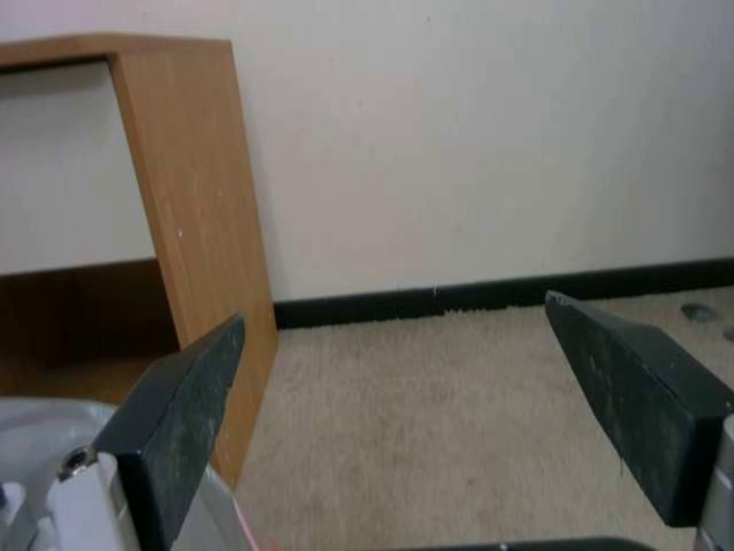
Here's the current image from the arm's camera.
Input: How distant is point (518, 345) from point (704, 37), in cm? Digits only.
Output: 53.9
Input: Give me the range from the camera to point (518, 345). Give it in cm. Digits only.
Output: 75.3
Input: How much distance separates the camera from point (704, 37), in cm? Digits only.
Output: 67.6
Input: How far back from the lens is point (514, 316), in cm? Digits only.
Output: 82.7
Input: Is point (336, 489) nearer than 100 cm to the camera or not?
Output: yes
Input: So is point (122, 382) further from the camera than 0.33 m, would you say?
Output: yes
